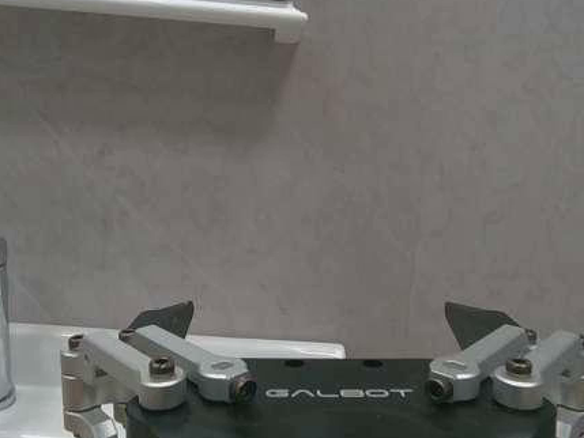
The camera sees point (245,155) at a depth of 62.7 cm.
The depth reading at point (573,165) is 64.5 cm.
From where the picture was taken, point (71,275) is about 64.6 cm away.
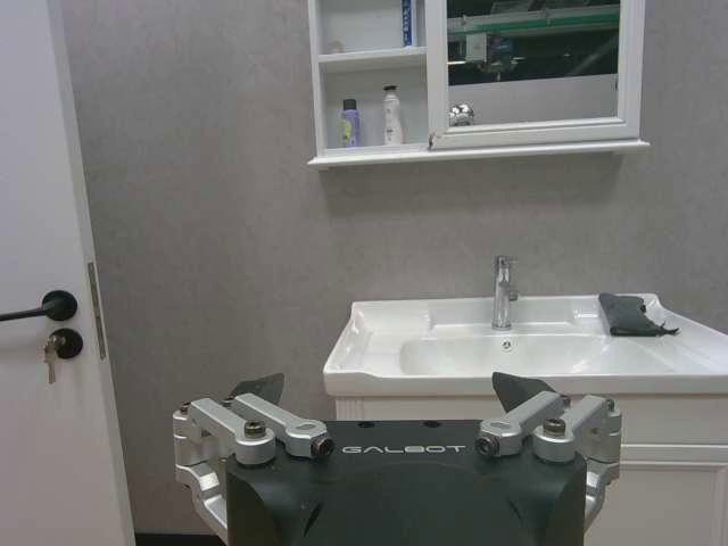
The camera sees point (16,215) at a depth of 70.3 cm.
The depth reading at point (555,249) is 117.3 cm.
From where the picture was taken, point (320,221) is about 122.4 cm away.
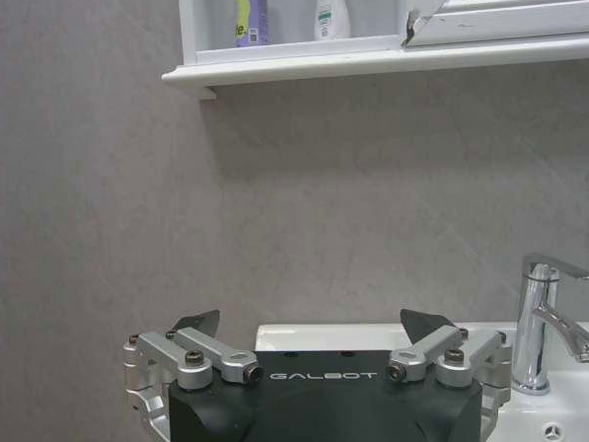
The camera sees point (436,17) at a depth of 44.1 cm.
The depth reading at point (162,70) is 59.3 cm.
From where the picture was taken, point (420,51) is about 44.6 cm away.
